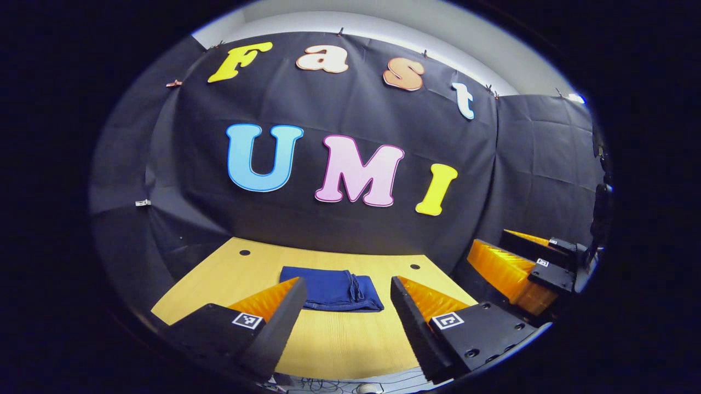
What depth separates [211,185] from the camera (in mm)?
622

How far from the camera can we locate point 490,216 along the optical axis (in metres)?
0.76

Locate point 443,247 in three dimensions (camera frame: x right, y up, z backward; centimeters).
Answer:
(55.2, -31.8, -89.2)

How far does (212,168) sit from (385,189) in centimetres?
80.0

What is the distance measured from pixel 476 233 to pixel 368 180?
29.67 inches

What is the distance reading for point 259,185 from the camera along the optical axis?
66.2cm

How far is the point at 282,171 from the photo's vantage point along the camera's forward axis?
663 millimetres

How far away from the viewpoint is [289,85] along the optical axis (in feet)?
1.83

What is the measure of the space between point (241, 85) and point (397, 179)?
88.7cm

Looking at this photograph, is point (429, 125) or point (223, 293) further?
point (429, 125)

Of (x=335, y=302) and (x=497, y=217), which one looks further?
(x=497, y=217)

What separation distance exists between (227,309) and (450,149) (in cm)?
95.8

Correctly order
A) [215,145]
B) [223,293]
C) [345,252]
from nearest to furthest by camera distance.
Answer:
[223,293], [215,145], [345,252]

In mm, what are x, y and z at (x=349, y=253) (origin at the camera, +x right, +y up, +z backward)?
(-2, -305, -841)

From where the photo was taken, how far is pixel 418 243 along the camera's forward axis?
871mm

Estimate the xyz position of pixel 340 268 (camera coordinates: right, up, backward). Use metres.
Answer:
(-0.043, -0.344, -0.715)

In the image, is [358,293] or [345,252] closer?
[358,293]

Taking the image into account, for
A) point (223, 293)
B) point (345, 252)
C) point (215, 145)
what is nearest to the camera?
point (223, 293)

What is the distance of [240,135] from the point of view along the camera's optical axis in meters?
0.59

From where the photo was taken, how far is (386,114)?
659mm

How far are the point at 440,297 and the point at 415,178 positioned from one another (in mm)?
736

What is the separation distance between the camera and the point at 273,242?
0.77m

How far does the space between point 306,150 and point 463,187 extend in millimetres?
816
